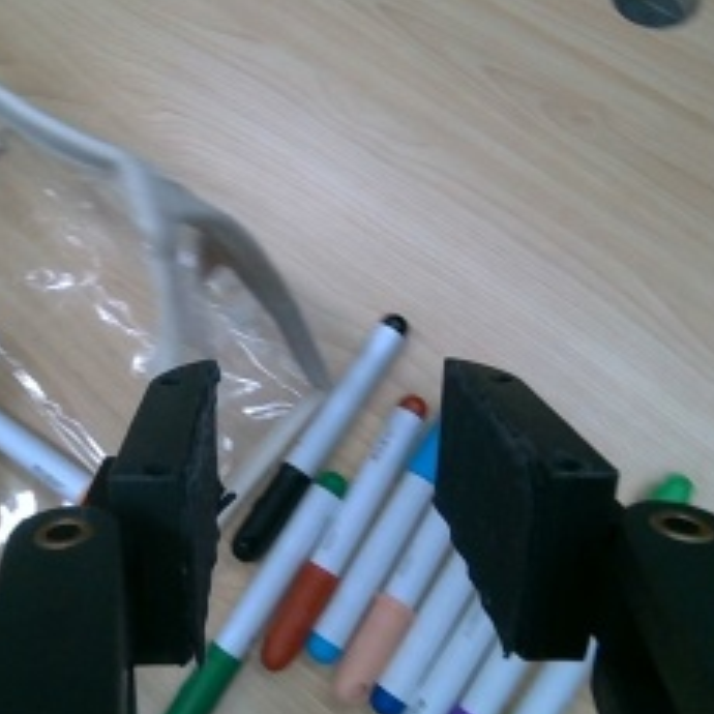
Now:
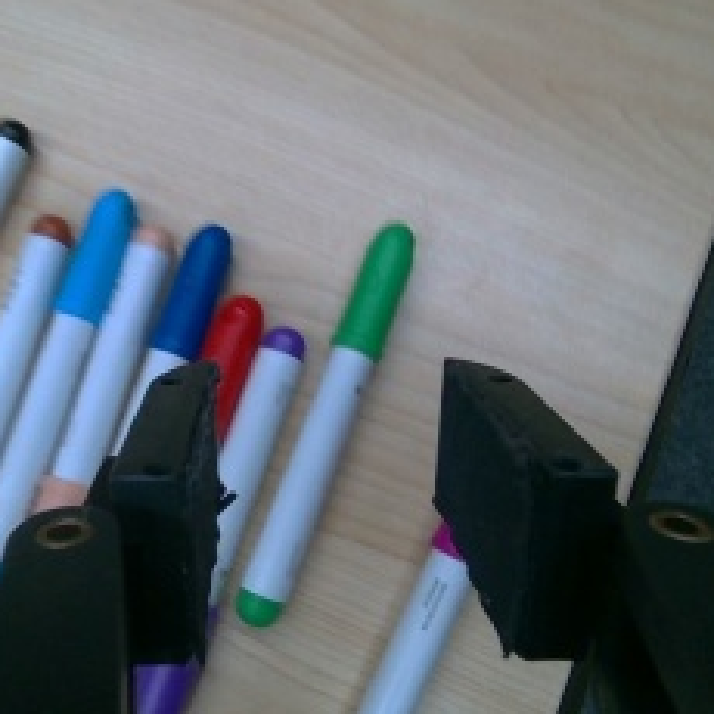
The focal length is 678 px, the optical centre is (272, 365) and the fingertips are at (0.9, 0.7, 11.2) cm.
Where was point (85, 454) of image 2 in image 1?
[416, 586]
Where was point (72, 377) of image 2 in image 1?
[413, 523]
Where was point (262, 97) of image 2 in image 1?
[585, 342]
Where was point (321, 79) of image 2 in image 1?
[634, 340]
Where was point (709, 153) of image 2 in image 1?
out of view
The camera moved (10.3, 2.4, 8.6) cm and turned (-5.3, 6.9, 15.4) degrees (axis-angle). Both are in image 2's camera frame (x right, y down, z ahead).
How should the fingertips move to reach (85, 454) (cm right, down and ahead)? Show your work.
In image 1: (416, 586)
Lens distortion: small
Corrected for the turn = (416, 586) rotated by (5.3, -6.9, -15.4) degrees = (374, 482)
Shift in x = 374 - 85 = 289 px
Pixels from centre = 374 - 272 = 102 px
Depth = (focal length × move right - pixels from centre × move ahead) / shift = (678 × 10.3 - 102 × 8.6) / 289 = (6983.4 - 877.2) / 289 = 6106.2 / 289 = 21.1 cm
Right of the camera = (x - centre x) × depth / focal length = (85 - 272) × 21.1 / 678 = -5.8 cm
Down from the camera = (y - centre y) × depth / focal length = (454 - 365) × 21.1 / 678 = 2.8 cm
From the fingertips = (right, down, depth) - fingertips = (-5.8, 2.8, 21.1) - (0.9, 0.7, 11.2) = (-6.7, 2.1, 9.9) cm
Between the fingers? no
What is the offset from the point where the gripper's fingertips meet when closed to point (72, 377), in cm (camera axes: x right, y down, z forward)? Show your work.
In image 1: (413, 523)
Lens distortion: small
Corrected for the turn = (413, 523) rotated by (5.3, -6.9, -15.4) degrees = (356, 426)
Shift in x = 356 - 72 = 284 px
Pixels from centre = 356 - 272 = 84 px
Depth = (focal length × move right - pixels from centre × move ahead) / shift = (678 × 10.3 - 84 × 8.6) / 284 = (6983.4 - 722.4) / 284 = 6261 / 284 = 22.0 cm
Right of the camera = (x - centre x) × depth / focal length = (72 - 272) × 22.0 / 678 = -6.5 cm
Down from the camera = (y - centre y) × depth / focal length = (377 - 365) × 22.0 / 678 = 0.4 cm
From the fingertips = (right, down, depth) - fingertips = (-6.5, 0.4, 22.0) - (0.9, 0.7, 11.2) = (-7.4, -0.3, 10.8) cm
Between the fingers? no
